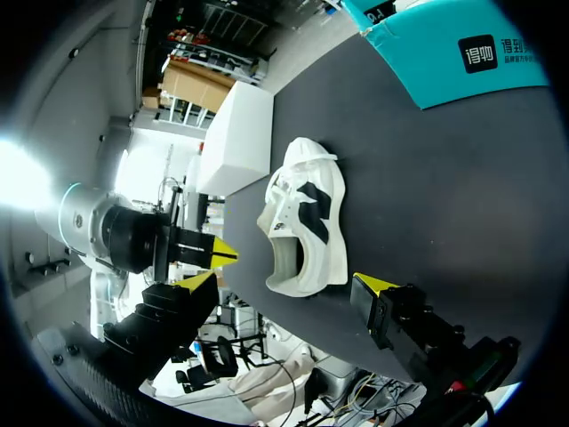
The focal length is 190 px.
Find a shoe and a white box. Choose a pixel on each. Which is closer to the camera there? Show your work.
Shoe: at (307, 189), depth ≈ 29.3 cm
White box: at (236, 156), depth ≈ 45.9 cm
Depths: 29.3 < 45.9
Closer: shoe
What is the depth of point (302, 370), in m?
1.014
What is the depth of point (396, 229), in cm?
22.7
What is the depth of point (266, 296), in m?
0.474
